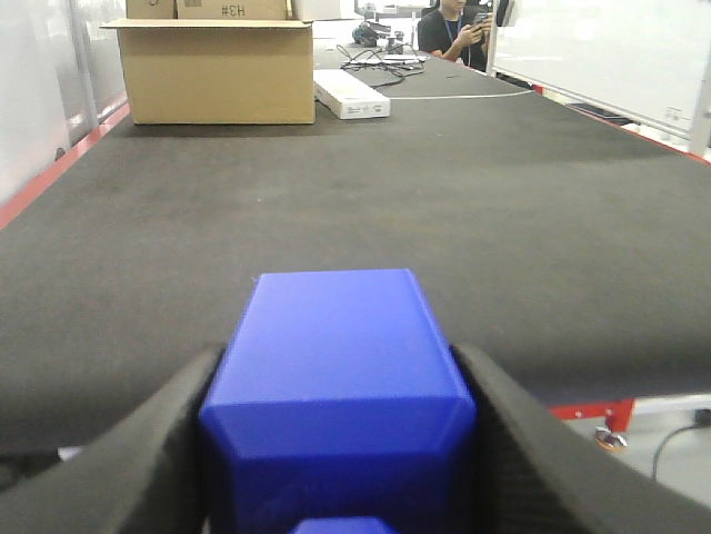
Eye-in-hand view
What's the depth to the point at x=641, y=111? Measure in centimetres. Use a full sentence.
In camera coordinates, the point at x=641, y=111 has a depth of 136.0 centimetres.
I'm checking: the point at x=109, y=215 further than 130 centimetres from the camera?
no
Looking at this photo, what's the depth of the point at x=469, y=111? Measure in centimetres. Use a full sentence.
In this image, the depth of the point at x=469, y=111 is roughly 155.4 centimetres.
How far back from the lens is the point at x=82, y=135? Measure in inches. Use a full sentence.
The distance from the camera to the point at x=82, y=135 is 53.8 inches.
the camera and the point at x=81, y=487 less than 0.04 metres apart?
no
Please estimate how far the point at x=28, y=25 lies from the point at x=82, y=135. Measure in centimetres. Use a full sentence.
A string stretched from the point at x=28, y=25 to the point at x=82, y=135 would measure 32.7 centimetres.
